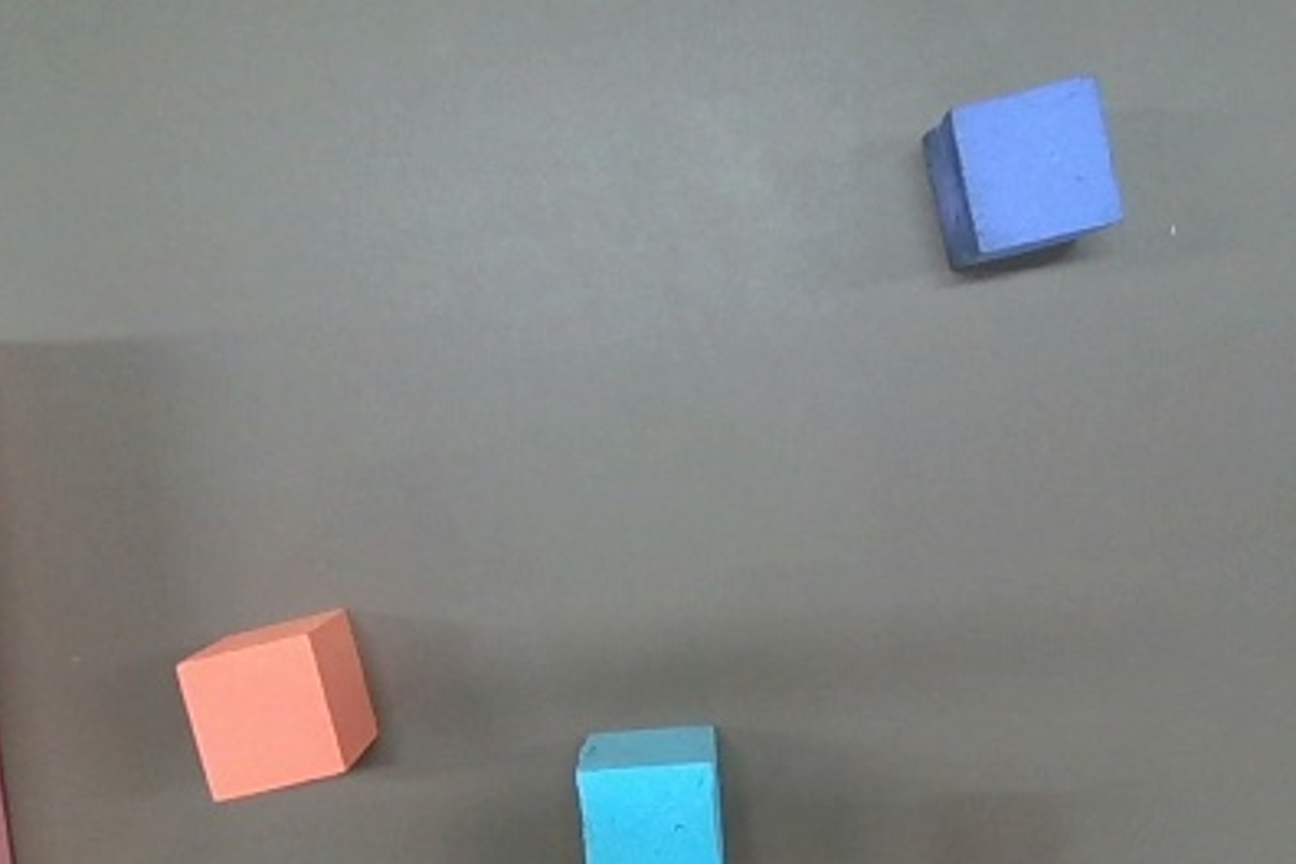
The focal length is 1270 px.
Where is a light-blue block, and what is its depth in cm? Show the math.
Position in the image: (646, 783)
Edges: (583, 819), (717, 810)
Size in the image = √((717 − 583)² + (819 − 810)²) = 134 px
Physical size ≈ 5.6 cm
Depth = focal length × physical size / size in the image = 1270 × 5.6 / 134 = 53.1 cm
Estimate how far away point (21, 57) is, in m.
0.559
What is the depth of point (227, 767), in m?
0.535
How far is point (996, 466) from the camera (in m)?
0.573
